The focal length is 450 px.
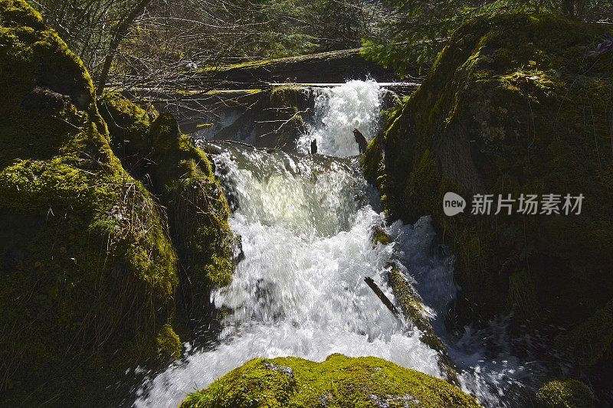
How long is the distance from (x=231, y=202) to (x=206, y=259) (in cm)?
157

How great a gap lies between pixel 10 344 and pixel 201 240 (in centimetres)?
178

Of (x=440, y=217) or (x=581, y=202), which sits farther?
(x=440, y=217)

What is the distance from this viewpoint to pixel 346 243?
5.80 metres

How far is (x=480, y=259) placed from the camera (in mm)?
4590

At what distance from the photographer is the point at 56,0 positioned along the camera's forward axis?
18.1ft

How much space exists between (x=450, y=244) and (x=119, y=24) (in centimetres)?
481

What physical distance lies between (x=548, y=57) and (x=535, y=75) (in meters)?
0.33

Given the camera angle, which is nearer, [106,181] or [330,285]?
[106,181]

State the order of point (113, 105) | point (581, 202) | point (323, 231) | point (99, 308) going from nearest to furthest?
point (99, 308) < point (581, 202) < point (113, 105) < point (323, 231)

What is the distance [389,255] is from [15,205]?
3.81 meters

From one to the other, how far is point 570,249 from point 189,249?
359 cm

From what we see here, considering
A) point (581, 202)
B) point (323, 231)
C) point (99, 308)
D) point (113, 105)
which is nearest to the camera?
point (99, 308)

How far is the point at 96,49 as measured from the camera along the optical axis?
18.3 feet

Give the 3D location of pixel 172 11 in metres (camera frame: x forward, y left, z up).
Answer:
(8.58, 2.55, 3.67)

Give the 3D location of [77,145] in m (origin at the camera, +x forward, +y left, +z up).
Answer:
(3.96, 2.02, 0.52)

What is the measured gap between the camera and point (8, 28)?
13.2ft

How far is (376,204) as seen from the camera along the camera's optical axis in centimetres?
630

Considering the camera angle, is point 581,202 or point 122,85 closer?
point 581,202

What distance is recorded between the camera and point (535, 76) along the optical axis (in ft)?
14.8

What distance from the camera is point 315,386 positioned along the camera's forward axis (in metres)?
2.40

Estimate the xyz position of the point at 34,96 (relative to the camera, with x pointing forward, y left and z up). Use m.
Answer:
(4.00, 2.42, 0.95)

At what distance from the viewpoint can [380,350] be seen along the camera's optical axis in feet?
13.3
